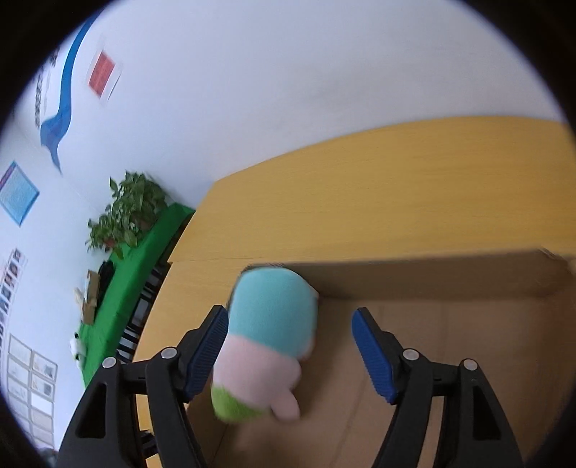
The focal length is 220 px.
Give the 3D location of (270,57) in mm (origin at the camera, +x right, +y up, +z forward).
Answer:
(-42, 463, 391)

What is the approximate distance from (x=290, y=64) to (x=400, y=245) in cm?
48.5

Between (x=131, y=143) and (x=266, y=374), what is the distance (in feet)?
3.168

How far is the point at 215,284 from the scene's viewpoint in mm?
464

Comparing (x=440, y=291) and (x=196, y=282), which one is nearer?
(x=440, y=291)

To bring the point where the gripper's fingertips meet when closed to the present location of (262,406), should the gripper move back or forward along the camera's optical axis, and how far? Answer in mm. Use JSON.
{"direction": "forward", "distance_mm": 69}

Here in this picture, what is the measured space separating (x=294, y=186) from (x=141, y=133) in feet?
2.165

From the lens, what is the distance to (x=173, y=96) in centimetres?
49.8

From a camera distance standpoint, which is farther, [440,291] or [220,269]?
[220,269]

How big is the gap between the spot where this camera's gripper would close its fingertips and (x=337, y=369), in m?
0.168

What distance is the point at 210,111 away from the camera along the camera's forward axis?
1.784 feet

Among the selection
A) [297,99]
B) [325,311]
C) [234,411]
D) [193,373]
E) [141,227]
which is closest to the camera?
[193,373]

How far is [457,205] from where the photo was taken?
260mm

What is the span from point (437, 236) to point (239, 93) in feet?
1.891

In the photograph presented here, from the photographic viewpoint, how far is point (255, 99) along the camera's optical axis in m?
0.499

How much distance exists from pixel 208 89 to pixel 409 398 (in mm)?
704

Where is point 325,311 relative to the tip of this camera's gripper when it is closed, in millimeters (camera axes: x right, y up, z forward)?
(52, -55, 160)

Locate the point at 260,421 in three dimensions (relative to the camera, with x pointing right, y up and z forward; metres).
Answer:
(-0.038, -0.247, 0.235)

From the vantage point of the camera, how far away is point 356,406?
0.194m

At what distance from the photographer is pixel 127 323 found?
0.743 meters

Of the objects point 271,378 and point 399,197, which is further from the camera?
point 399,197

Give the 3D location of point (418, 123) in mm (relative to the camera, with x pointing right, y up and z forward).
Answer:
(326, 303, 412)

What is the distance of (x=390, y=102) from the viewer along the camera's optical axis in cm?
42.6

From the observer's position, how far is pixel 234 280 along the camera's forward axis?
1.436ft

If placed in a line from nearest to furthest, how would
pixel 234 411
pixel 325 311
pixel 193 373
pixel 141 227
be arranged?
1. pixel 193 373
2. pixel 234 411
3. pixel 325 311
4. pixel 141 227

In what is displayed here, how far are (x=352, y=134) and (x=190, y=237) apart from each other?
1.912 feet

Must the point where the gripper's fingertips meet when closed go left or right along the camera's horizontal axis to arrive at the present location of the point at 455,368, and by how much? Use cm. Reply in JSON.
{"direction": "right", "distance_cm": 6.9}
